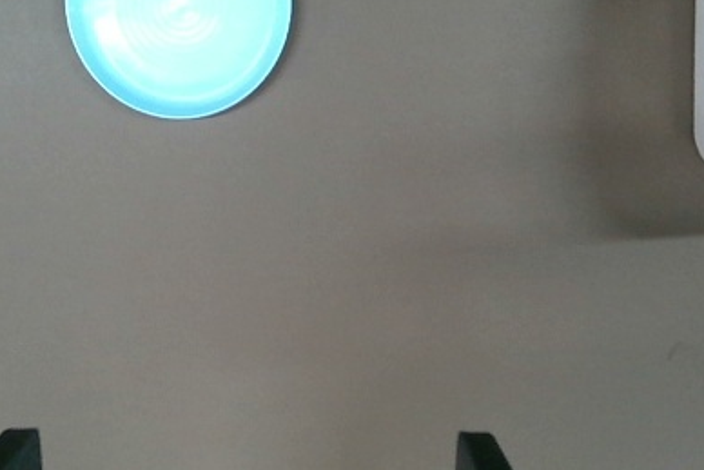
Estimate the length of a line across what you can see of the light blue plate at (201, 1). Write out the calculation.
Real size ≈ 18.5 cm
Edge pixels: (66, 1), (291, 1)
Size in pixels = 291 − 66 = 225 px
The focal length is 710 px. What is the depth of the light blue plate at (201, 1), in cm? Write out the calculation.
Distance = focal length × real size / size in pixels = 710 × 18.5 / 225 = 58.4 cm
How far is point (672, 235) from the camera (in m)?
0.608
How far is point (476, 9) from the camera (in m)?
0.579
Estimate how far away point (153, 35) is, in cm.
58.9
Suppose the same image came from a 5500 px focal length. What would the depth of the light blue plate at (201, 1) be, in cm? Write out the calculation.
Distance = focal length × real size / size in pixels = 5500 × 18.5 / 225 = 452.2 cm
